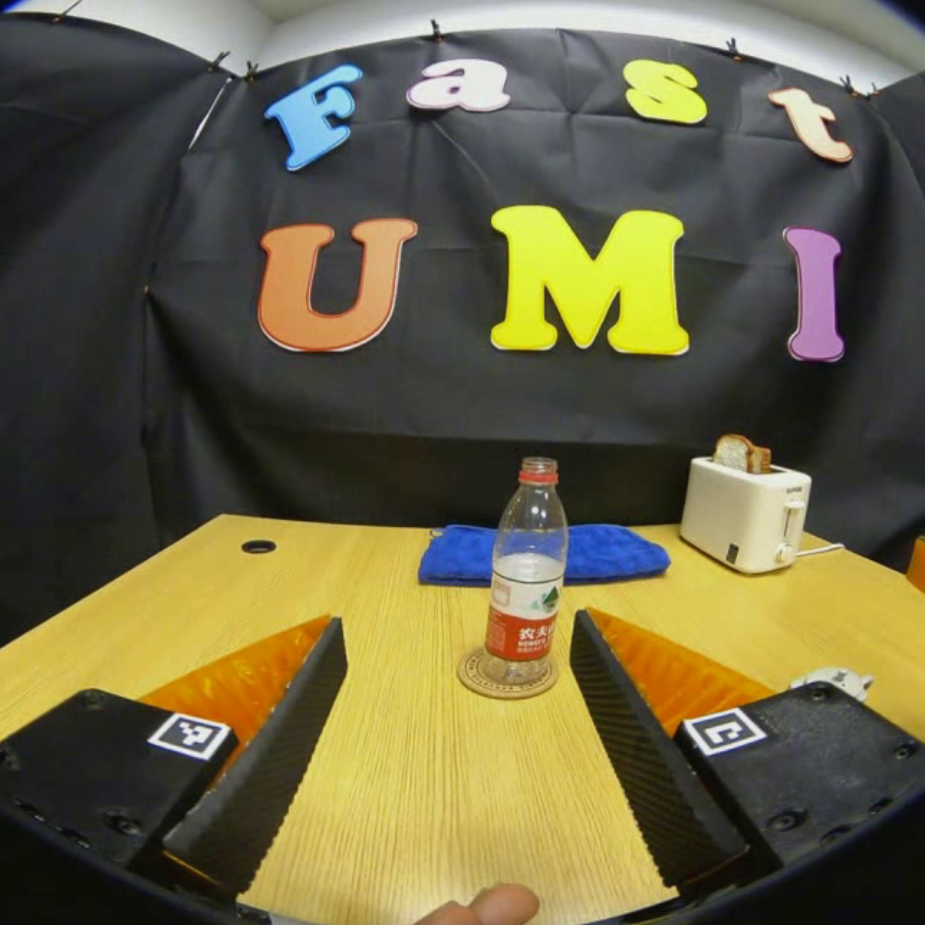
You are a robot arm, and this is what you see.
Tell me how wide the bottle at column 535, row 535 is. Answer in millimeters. 56mm
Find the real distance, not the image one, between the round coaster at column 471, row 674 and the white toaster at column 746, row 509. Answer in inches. 17.5in
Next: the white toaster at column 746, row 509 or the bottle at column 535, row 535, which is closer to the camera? the bottle
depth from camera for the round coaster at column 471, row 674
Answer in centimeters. 35.3cm
